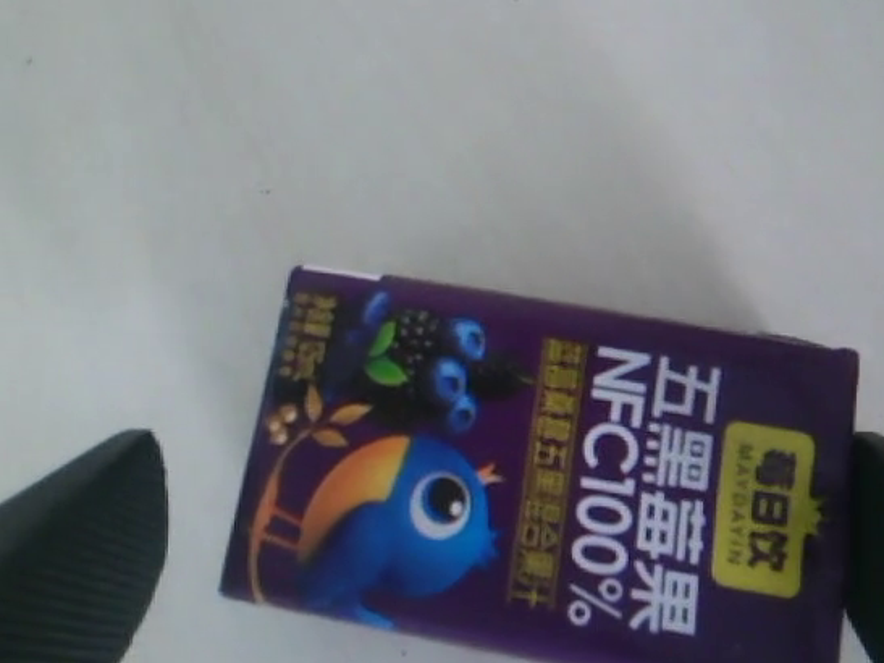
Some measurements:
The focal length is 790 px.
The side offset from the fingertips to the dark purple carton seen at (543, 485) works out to 0.6cm to the right.
